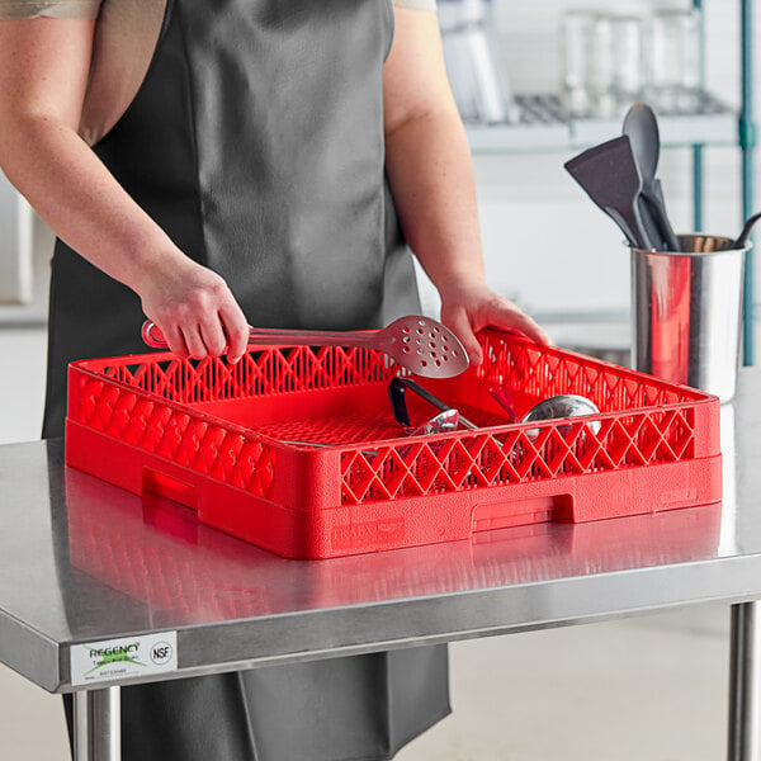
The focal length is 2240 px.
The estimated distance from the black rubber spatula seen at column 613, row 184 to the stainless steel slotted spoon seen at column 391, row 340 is 0.4 m.
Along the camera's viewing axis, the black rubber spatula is 2.7 m out.
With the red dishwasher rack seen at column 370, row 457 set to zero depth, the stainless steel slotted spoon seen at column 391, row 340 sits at 0.3 m.
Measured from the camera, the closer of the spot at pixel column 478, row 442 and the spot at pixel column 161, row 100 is the spot at pixel column 478, row 442.
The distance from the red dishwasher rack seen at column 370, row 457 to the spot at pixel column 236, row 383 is 0.4 m.
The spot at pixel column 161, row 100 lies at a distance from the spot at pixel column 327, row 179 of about 0.2 m.
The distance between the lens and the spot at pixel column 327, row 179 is 2.8 m.
